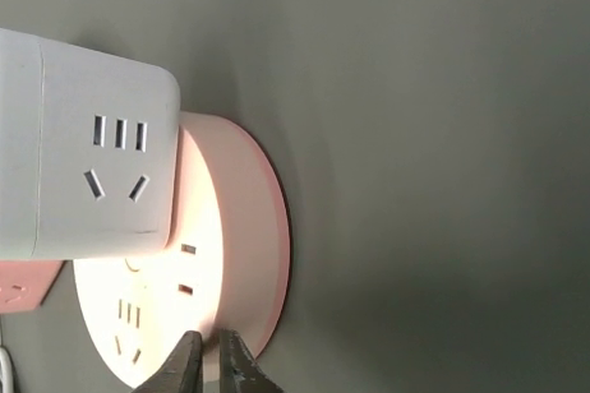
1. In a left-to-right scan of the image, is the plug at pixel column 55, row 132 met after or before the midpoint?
before
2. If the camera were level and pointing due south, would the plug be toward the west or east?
east
